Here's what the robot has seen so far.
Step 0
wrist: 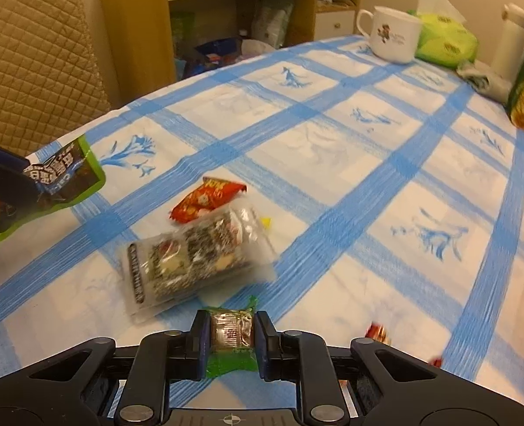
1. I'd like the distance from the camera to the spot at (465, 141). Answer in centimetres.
31.9 centimetres.
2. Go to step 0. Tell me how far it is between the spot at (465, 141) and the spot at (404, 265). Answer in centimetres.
22.1 centimetres.
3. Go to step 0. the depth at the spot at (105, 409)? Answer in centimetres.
6.3 centimetres.
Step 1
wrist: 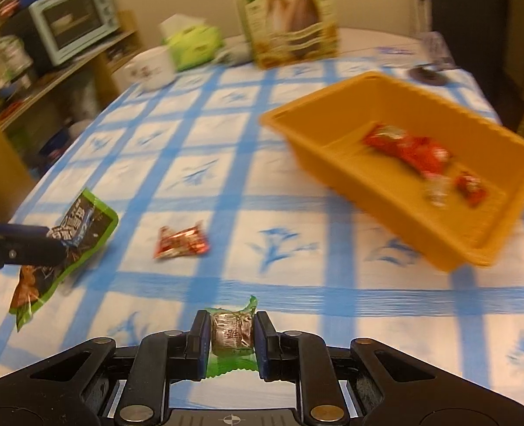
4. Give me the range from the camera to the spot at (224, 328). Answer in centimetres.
12.3 centimetres.
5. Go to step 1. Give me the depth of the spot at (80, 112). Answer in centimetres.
122.4 centimetres.
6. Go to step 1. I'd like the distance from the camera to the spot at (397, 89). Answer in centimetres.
39.1 centimetres.
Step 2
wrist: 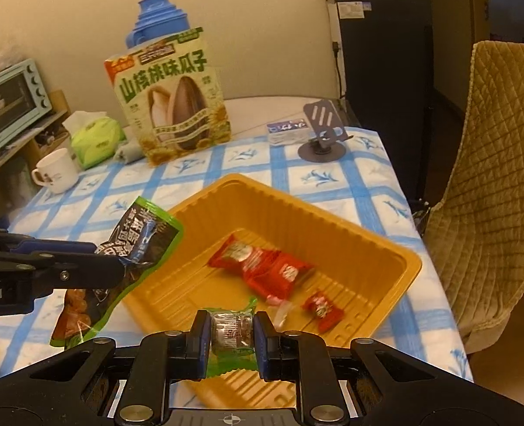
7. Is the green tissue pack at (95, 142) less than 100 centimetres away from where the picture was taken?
Yes.
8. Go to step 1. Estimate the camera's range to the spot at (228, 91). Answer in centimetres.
58.0 centimetres.
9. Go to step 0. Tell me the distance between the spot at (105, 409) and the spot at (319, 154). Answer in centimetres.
24.9 centimetres.
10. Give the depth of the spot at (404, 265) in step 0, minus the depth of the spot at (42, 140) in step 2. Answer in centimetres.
-99.5 centimetres.
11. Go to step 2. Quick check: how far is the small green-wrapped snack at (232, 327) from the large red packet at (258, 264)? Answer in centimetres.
22.4 centimetres.
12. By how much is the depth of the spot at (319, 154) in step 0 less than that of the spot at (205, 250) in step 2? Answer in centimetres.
13.8 centimetres.
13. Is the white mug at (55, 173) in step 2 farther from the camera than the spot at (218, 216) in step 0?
Yes.
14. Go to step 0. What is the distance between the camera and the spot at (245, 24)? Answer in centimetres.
120.8 centimetres.
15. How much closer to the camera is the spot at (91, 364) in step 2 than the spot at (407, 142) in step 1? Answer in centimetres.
28.5 centimetres.
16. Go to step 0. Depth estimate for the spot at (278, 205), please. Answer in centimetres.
23.0 centimetres.
